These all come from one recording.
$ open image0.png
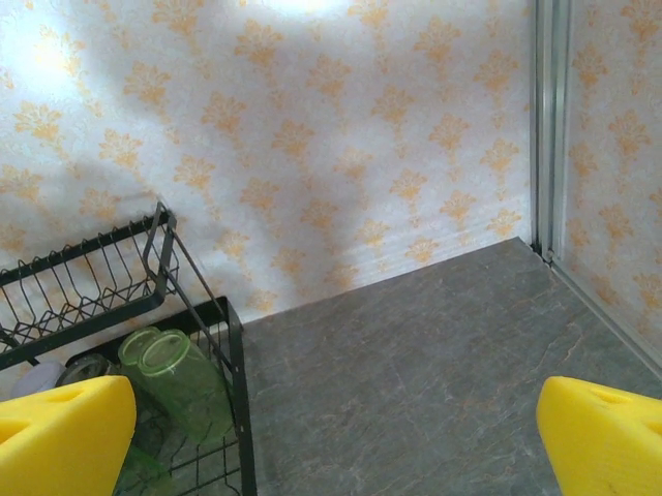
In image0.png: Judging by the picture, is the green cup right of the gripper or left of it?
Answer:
left
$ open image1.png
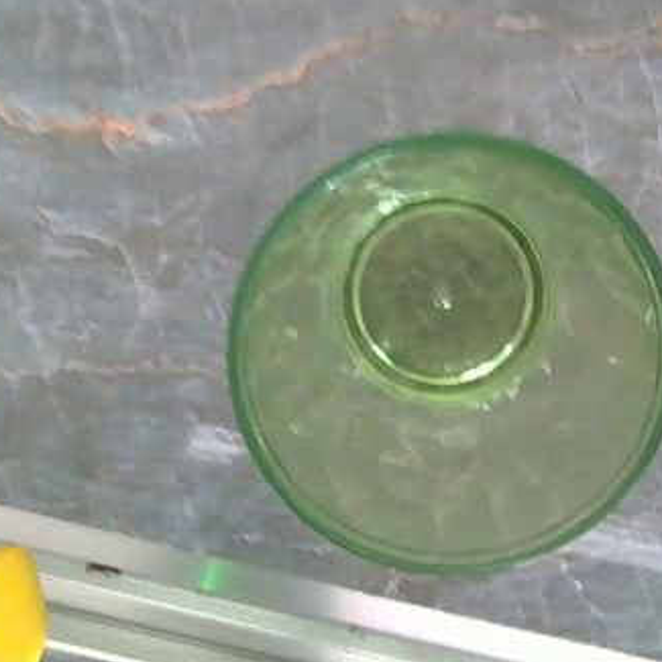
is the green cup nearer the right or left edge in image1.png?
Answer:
right
